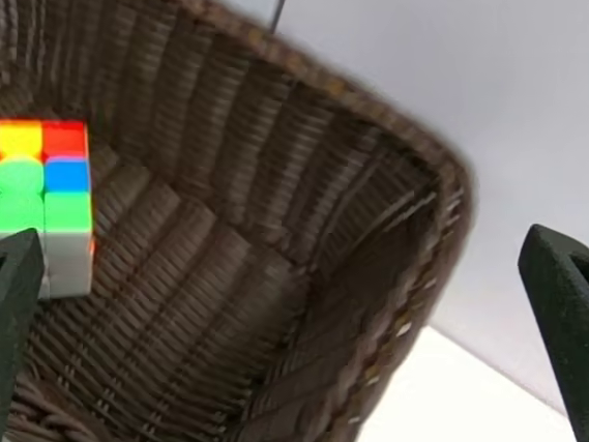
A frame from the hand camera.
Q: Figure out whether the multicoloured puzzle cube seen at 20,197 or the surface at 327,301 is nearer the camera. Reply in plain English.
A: The nearer one is the multicoloured puzzle cube seen at 20,197.
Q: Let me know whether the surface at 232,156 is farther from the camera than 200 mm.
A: Yes
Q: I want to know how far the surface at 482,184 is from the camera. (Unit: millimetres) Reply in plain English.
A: Roughly 303 mm.
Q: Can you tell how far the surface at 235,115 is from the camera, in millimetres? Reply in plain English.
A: Looks like 321 mm.
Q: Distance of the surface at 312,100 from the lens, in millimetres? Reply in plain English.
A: 299 mm from the camera.
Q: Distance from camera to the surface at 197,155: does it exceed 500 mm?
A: No
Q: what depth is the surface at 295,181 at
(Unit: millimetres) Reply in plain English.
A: It's 326 mm away.
